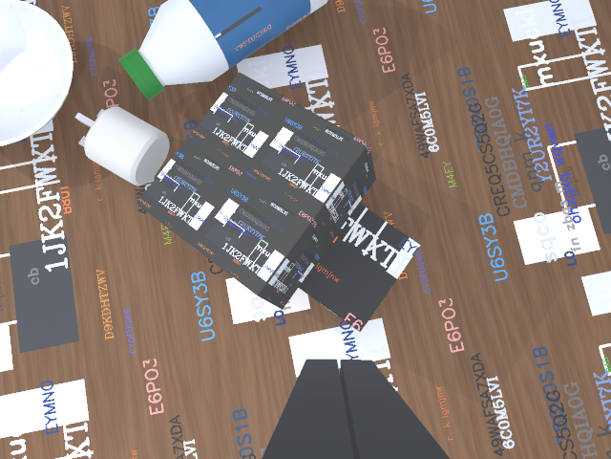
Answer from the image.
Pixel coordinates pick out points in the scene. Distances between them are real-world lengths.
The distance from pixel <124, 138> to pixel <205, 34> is 0.08 m.
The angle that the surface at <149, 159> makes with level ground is 90 deg.
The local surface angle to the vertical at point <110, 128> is 88 deg.
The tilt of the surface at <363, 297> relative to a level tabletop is 0 deg.
